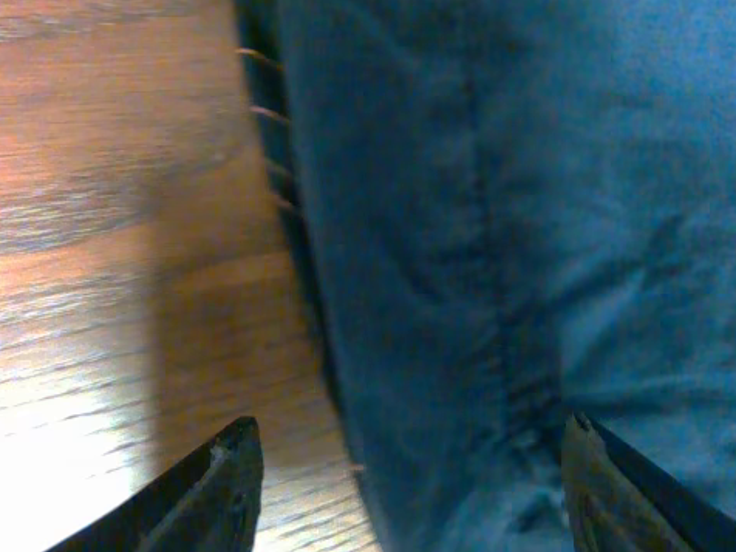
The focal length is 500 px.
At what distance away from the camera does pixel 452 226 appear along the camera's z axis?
117mm

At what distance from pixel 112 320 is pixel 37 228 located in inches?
0.85

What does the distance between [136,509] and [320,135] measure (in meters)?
0.074

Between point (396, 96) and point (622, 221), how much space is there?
0.212ft

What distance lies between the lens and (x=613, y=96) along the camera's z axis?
12.1cm

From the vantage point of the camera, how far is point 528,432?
4.72 inches

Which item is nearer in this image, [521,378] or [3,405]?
[3,405]

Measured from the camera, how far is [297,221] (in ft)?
0.356

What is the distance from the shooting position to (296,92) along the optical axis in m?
0.104

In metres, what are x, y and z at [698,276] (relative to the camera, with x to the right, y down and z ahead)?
(0.088, 0.000, 0.127)

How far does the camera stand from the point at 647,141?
123 mm

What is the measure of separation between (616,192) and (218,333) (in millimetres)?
101

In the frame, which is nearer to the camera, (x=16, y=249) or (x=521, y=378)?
(x=16, y=249)

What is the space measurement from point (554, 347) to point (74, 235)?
0.107 meters

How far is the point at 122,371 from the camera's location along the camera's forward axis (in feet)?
0.339

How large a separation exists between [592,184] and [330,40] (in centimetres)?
7.1

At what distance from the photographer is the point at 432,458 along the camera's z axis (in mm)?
117

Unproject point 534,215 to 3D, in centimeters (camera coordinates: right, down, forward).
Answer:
(4.1, -1.5, 12.0)

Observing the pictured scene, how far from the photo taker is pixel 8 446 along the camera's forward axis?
99 millimetres

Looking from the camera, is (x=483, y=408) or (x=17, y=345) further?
(x=483, y=408)

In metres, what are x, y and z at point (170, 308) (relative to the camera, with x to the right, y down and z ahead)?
(-0.040, 0.007, 0.105)
